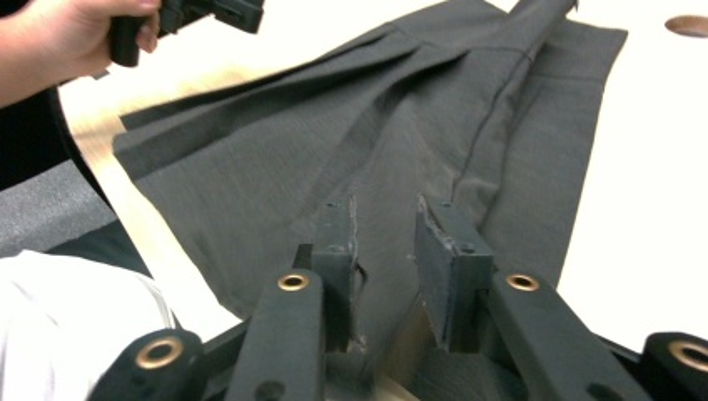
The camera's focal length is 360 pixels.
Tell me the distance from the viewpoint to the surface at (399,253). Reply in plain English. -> I'd say 9.0 in.
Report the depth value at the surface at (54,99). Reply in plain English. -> Roughly 17.7 in from the viewpoint.
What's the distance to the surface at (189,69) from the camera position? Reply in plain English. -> Depth: 17.5 in.
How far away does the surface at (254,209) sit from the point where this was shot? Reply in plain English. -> The camera is 11.0 in from the surface at (254,209).
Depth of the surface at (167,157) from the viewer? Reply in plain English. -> 12.7 in from the camera.
